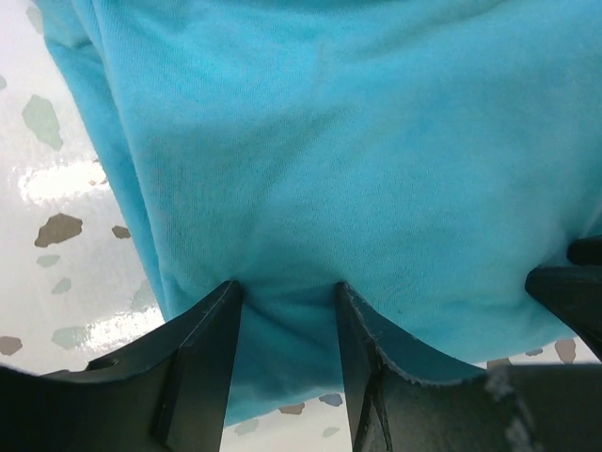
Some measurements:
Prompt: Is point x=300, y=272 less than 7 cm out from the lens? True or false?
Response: false

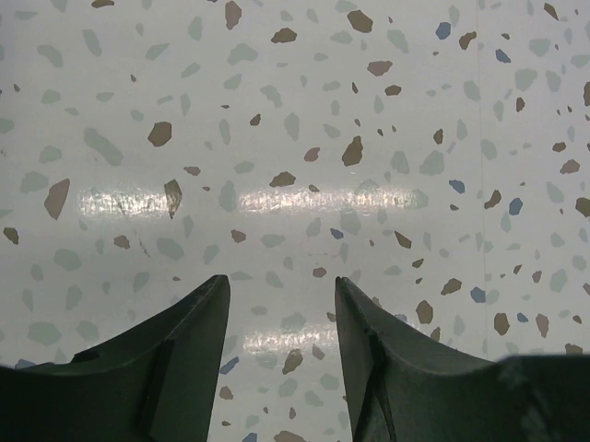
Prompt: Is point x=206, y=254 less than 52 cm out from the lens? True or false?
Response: true

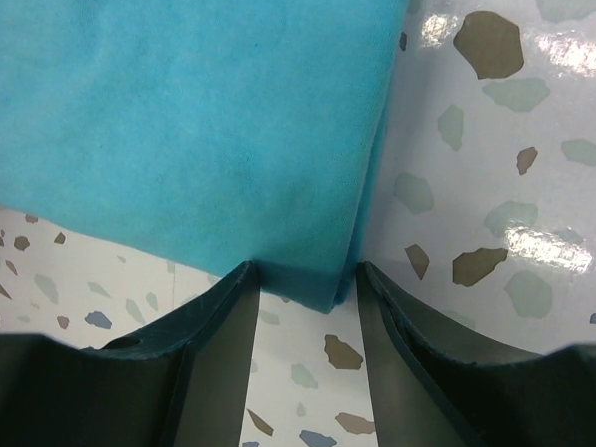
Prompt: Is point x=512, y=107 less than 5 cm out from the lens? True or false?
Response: false

